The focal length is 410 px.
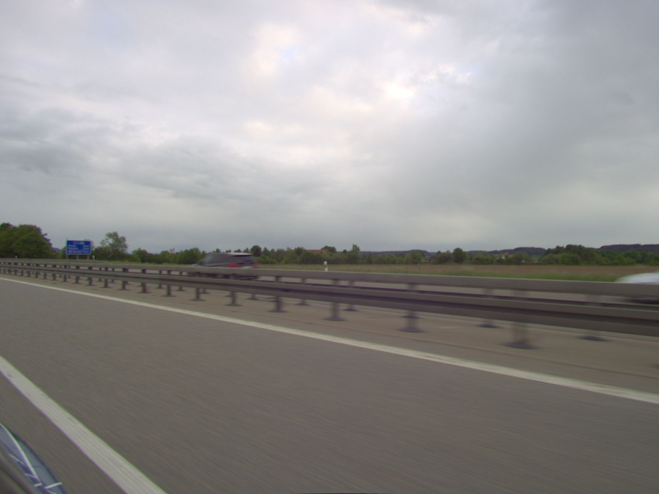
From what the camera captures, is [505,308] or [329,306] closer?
[505,308]

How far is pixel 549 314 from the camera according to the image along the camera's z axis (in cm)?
571

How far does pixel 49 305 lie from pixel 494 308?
11984 mm

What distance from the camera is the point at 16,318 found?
9607 millimetres

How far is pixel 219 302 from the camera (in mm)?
12344

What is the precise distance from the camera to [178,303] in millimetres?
12050

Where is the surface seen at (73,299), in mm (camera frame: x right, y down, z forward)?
(-8134, 1628, 13407)

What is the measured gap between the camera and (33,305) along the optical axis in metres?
12.1

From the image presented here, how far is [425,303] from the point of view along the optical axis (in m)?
7.16

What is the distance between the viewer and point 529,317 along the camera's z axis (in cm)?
590

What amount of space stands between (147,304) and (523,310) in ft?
32.4

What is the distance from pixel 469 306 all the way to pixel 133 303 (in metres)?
9.59

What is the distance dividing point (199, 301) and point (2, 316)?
15.0ft

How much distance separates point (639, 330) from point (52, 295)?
674 inches

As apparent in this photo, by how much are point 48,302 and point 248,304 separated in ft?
20.0

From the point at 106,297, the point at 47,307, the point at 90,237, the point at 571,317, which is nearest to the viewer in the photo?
the point at 571,317

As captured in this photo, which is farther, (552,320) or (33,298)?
(33,298)

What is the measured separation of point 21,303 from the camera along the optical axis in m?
12.7

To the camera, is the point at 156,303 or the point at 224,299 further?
the point at 224,299

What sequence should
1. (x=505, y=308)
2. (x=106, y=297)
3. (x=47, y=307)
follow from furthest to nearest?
(x=106, y=297)
(x=47, y=307)
(x=505, y=308)

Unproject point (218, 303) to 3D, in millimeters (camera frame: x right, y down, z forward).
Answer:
(-3250, 1612, 12181)

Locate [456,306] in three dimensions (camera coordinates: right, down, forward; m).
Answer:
(2.09, 0.95, 6.69)

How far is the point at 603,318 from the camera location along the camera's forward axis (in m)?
5.28
